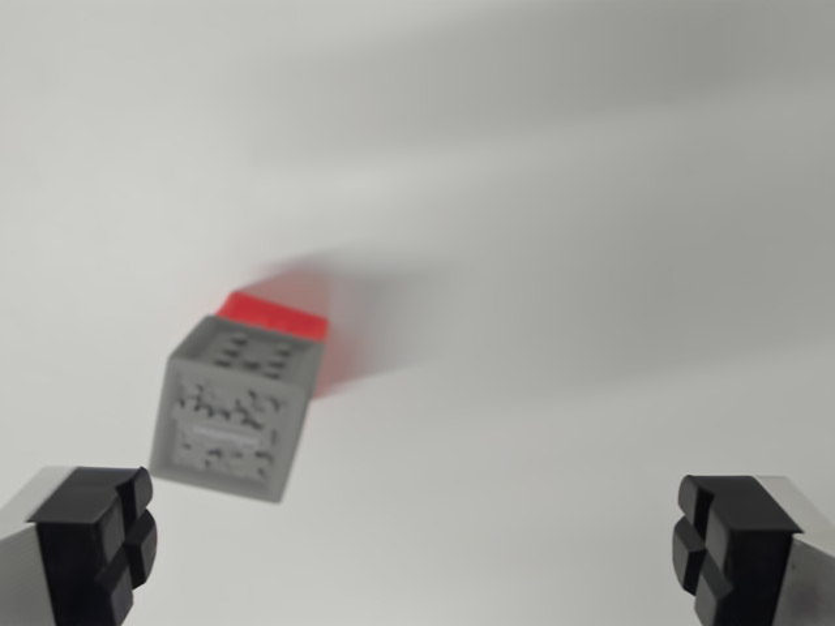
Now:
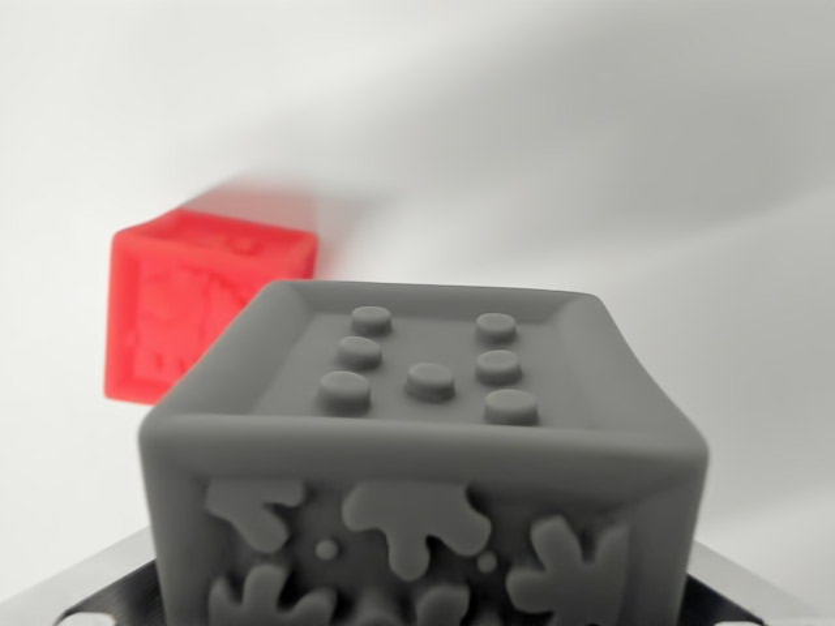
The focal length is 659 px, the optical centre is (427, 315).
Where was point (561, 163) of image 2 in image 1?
[500, 295]
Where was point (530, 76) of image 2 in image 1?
[486, 238]
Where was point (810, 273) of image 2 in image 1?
[655, 385]
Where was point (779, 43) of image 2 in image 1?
[648, 240]
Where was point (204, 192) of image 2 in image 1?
[255, 282]
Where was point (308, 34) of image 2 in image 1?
[343, 193]
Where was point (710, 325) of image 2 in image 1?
[587, 410]
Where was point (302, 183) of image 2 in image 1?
[324, 285]
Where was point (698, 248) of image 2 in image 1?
[584, 360]
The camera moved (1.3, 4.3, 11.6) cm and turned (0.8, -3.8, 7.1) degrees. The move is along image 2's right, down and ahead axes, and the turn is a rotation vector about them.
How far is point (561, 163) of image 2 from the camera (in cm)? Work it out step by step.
In image 1: (500, 295)
Lens distortion: small
Without the rotation = (500, 295) rotated by (-0.8, 3.8, -7.1) degrees = (542, 292)
Parallax in y = 292 - 163 = 129 px
Pixels from centre = 292 - 315 = -23 px
Depth = (focal length * move down - pixels from centre * move ahead) / parallax = (659 * 4.3 - (-23) * 11.6) / 129 = (2833.7 - (-266.8)) / 129 = 3100.5 / 129 = 24.0 cm
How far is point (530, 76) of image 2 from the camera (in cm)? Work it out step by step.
In image 1: (486, 238)
Lens distortion: small
Without the rotation = (486, 238) rotated by (-0.8, 3.8, -7.1) degrees = (521, 237)
Parallax in y = 237 - 76 = 161 px
Pixels from centre = 237 - 315 = -78 px
Depth = (focal length * move down - pixels from centre * move ahead) / parallax = (659 * 4.3 - (-78) * 11.6) / 161 = (2833.7 - (-904.8)) / 161 = 3738.5 / 161 = 23.2 cm
